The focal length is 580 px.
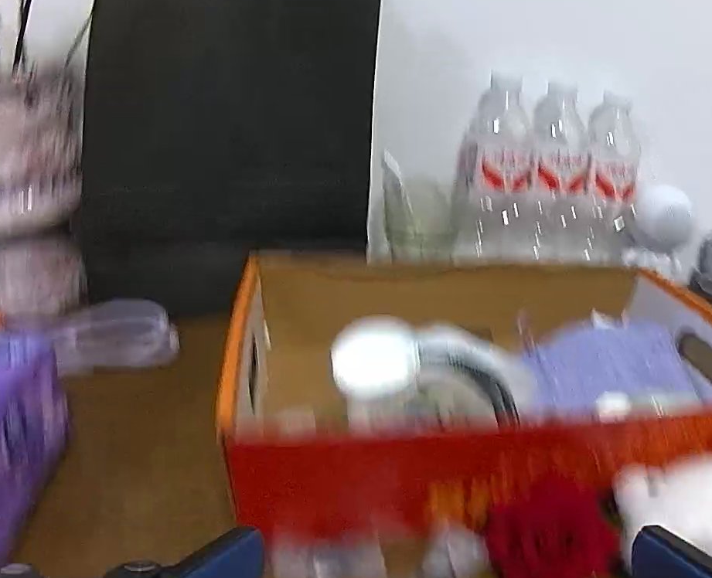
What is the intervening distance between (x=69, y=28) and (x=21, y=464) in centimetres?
45.9

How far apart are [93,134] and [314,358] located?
0.894ft

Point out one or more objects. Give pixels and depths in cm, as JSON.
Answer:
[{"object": "orange box", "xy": [515, 466], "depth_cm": 24.0}, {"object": "worktop", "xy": [142, 428], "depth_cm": 34.7}, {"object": "red flower", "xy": [548, 552], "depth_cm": 21.6}]

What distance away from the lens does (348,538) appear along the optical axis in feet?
0.806

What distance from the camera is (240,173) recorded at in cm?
48.0

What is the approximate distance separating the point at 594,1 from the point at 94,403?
2.017ft

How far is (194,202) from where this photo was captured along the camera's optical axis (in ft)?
1.580

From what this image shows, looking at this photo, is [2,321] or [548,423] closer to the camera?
[548,423]

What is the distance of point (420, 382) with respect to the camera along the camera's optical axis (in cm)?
29.1

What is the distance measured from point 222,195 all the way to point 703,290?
0.585m

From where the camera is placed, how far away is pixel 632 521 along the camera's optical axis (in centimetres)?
21.8

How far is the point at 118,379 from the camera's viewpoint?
40.6 centimetres

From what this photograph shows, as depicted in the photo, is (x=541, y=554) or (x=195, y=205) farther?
(x=195, y=205)

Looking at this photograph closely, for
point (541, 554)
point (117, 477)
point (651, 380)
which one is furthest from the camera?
point (651, 380)

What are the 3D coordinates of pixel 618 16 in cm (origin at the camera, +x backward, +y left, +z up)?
(-55.2, -27.5, 32.0)

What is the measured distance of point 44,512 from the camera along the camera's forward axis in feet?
0.877

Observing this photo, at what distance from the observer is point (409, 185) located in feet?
1.978

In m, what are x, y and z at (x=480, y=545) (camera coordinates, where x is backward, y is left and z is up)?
(-0.232, -0.053, -0.112)
